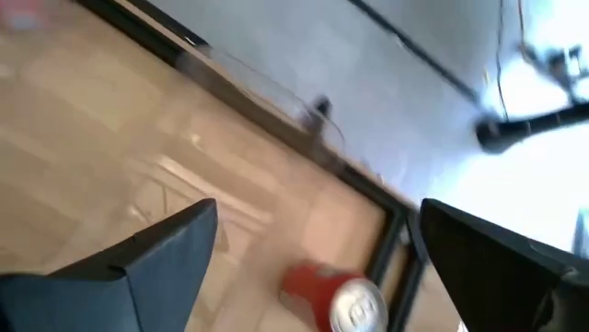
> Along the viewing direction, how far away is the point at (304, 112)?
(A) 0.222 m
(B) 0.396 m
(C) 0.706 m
(B) 0.396 m
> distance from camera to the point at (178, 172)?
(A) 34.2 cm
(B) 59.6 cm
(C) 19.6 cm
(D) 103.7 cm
(A) 34.2 cm
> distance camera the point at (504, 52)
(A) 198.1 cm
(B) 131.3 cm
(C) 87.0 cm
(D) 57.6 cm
(A) 198.1 cm
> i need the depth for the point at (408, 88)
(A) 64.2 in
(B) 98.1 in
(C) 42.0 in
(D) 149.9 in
(A) 64.2 in
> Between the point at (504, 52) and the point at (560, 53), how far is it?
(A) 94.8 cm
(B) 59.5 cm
(B) 59.5 cm
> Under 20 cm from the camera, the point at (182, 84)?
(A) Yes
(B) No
(B) No
